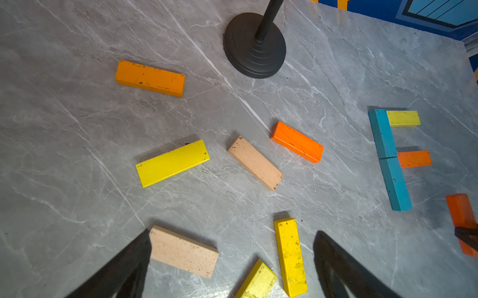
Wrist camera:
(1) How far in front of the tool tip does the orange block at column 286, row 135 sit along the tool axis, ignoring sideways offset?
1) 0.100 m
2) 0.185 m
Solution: 2
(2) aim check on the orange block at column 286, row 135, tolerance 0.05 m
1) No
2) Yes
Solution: 1
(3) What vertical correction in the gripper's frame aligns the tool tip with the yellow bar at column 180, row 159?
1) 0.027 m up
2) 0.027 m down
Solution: 2
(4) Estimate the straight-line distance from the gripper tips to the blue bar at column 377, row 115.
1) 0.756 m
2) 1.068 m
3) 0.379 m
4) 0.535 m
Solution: 3
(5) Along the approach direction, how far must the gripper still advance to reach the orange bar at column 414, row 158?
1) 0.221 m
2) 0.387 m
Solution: 1
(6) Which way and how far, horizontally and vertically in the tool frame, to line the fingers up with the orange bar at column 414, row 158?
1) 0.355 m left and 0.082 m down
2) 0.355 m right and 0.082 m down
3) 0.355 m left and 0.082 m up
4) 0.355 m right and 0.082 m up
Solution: 2
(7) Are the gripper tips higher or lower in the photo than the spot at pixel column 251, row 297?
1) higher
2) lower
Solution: 1
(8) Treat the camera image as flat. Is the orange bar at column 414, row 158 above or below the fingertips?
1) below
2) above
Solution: 2
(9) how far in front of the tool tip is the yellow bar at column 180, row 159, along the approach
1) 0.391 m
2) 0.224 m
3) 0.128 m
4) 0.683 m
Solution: 3
